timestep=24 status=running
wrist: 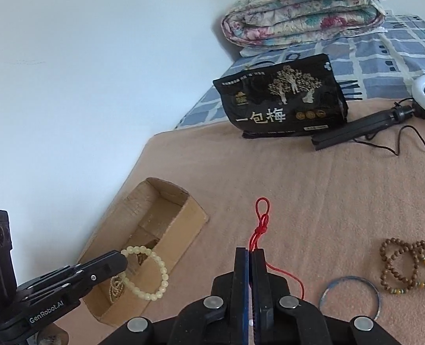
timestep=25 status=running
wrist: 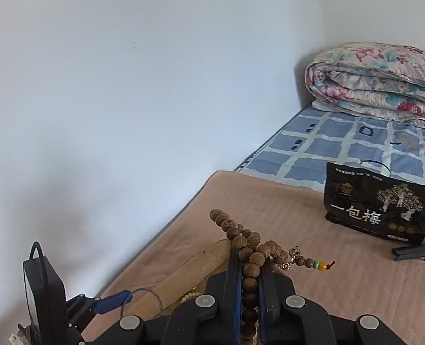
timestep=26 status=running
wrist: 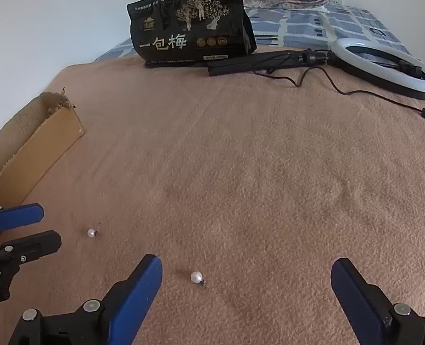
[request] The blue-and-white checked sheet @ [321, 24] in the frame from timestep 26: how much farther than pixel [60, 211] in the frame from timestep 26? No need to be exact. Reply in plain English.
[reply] I'd say 40cm.
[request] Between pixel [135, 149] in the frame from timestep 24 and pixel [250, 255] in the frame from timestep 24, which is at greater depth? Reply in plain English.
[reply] I think pixel [135, 149] in the frame from timestep 24.
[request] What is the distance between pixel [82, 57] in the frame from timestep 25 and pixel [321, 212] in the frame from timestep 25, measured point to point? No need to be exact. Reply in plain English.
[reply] Just about 62cm.
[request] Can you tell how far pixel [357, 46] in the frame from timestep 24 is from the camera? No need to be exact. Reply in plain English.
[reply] 70cm, roughly.
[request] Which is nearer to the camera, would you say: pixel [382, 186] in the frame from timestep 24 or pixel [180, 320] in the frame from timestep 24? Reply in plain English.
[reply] Pixel [180, 320] in the frame from timestep 24 is closer.
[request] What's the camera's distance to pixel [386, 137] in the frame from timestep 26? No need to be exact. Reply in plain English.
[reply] Close to 24cm.
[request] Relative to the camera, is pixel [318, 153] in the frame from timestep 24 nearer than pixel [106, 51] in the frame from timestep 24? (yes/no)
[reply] Yes.
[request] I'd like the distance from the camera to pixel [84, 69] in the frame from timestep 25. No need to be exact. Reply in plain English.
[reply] Somewhere near 39cm.
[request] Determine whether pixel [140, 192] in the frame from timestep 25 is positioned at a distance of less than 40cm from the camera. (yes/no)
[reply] No.
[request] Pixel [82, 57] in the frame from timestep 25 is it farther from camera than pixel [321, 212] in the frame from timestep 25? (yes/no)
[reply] No.
